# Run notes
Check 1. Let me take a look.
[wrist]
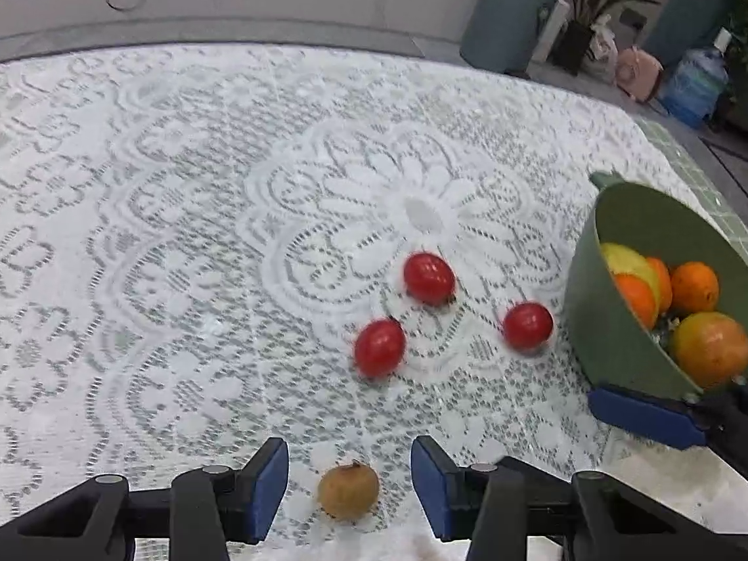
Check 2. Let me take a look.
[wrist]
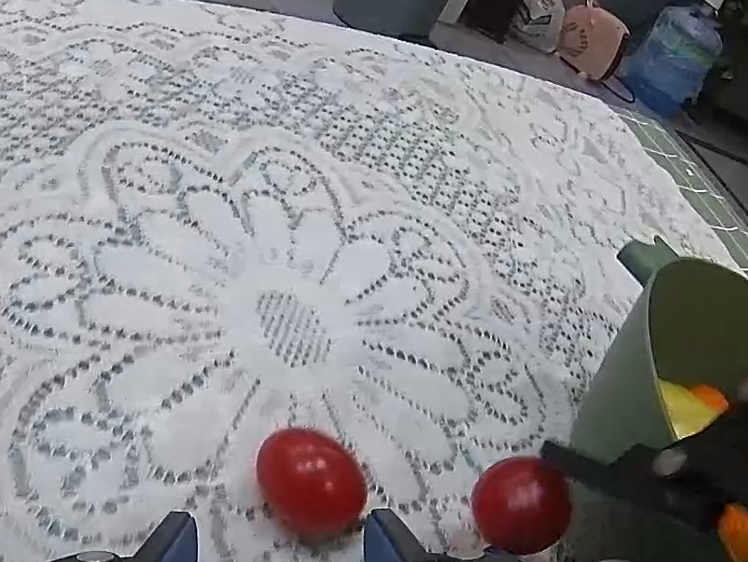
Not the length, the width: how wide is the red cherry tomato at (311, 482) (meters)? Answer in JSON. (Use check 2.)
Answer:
{"result_m": 0.031}
